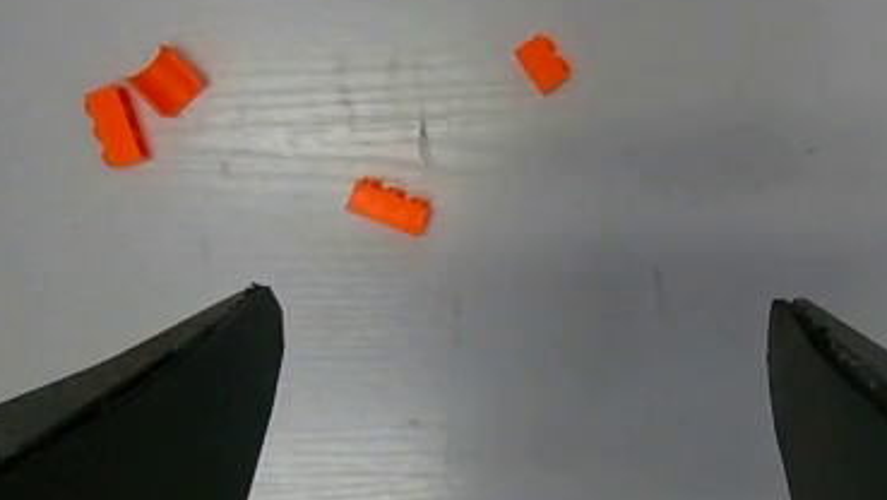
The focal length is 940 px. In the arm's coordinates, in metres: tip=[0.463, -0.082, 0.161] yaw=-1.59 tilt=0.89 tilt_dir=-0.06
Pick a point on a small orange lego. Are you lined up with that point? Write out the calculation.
Small orange lego: at (169, 85)
Where the gripper would land, going straight down: (520, 258)
Offset right in the picture ≈ -0.107 m
Offset up in the picture ≈ 0.052 m
Picture right, in the arm's axes = (cos(yaw), sin(yaw)) = (cos(-1.59), sin(-1.59)) = (-0.019, -1.000)
Picture up, in the arm's axes = (-sin(yaw), cos(yaw)) = (1.000, -0.019)
Move = offset right × picture right + offset up × picture up = -0.107 × (-0.019, -1.000) + 0.052 × (1.000, -0.019) = (0.054, 0.106) m
Target = tip + move = (0.463, -0.082) + (0.054, 0.106) = (0.517, 0.024) m
Distance to move = √(0.054² + 0.106²) = 0.119 m
Lined up (within 0.02 m)? 0.119 ≥ 0.02, so no
